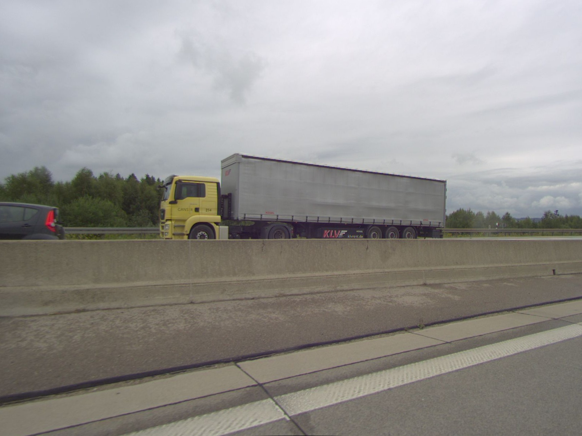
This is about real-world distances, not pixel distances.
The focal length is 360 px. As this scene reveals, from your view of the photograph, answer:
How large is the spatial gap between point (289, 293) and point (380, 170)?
48.8 feet

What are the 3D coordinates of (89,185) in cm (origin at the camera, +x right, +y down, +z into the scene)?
(-2619, -403, 4759)

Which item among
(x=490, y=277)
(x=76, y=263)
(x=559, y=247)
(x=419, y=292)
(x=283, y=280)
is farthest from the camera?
(x=559, y=247)

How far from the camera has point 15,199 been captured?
122ft

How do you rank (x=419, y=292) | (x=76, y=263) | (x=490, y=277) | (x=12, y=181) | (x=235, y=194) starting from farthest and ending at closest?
(x=12, y=181)
(x=235, y=194)
(x=490, y=277)
(x=419, y=292)
(x=76, y=263)

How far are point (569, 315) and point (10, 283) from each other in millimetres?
8098

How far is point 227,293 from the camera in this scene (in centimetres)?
588

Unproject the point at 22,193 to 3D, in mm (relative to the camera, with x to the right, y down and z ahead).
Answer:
(-27470, -2374, 37599)

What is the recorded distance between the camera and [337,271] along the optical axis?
22.6ft

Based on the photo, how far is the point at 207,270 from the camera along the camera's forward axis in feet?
19.2

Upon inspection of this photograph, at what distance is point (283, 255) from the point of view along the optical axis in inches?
254

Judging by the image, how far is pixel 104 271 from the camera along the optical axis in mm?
5232

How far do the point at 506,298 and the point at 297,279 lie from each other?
402cm

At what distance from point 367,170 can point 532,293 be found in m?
12.9

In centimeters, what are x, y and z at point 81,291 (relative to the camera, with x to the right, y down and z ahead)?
(-286, 96, 499)

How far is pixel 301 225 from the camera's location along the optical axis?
691 inches

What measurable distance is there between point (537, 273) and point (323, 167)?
1072 centimetres

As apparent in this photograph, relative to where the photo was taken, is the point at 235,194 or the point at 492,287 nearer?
the point at 492,287

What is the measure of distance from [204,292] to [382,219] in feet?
51.6

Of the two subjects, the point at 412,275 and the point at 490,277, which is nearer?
the point at 412,275

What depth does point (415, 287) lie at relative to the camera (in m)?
7.25

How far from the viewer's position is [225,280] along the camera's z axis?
5.92 m

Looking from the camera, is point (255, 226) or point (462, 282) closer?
point (462, 282)
